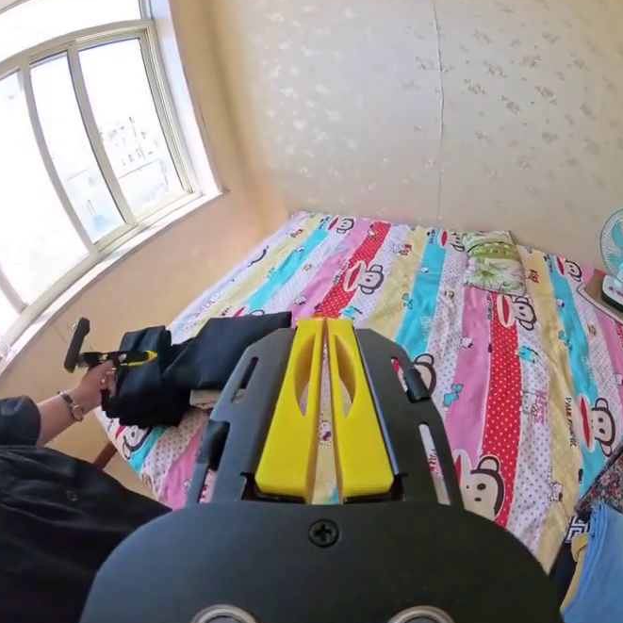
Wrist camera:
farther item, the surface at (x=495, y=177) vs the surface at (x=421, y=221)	The surface at (x=421, y=221)
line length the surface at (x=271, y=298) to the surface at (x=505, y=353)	88 centimeters
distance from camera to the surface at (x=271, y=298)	107 centimeters
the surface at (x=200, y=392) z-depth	71 centimeters
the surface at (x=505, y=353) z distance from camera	68 centimeters
